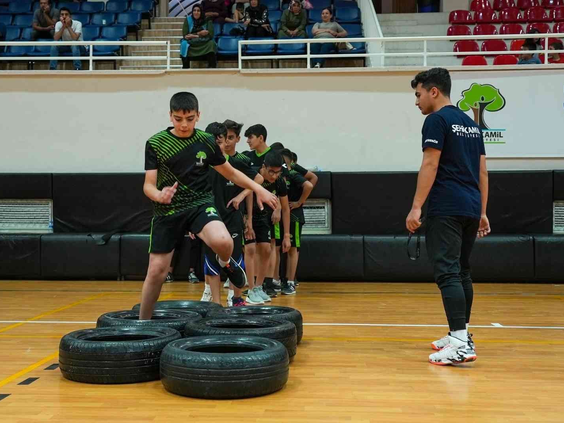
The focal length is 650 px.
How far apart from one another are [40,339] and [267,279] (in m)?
3.50

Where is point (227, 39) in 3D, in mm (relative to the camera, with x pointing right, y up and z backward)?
(-1052, 3331, -12490)

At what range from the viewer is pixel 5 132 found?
36.2 feet

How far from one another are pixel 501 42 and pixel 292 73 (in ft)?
16.2

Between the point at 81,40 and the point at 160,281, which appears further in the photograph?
the point at 81,40

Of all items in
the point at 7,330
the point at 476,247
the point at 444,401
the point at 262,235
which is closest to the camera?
the point at 444,401

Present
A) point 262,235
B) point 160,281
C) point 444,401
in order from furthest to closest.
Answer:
point 262,235 → point 160,281 → point 444,401

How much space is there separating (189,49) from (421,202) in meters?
7.98

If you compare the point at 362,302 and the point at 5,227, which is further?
the point at 5,227

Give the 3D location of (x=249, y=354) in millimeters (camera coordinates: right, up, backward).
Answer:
(-194, -846, -3836)

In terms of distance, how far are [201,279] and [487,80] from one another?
5.62m

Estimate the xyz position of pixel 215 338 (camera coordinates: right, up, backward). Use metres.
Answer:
(-0.44, -0.83, -4.27)

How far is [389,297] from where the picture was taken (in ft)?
28.0

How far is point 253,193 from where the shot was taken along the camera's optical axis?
7.68 m

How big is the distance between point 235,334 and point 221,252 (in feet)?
1.95

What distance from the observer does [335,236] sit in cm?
1025

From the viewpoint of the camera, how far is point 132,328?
180 inches

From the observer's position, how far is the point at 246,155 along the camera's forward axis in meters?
7.66

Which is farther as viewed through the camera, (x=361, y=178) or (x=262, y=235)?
(x=361, y=178)

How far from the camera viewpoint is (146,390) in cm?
397

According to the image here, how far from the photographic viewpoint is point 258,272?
776 centimetres

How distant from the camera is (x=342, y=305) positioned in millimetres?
7809

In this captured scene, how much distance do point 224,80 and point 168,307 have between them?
5.74 meters
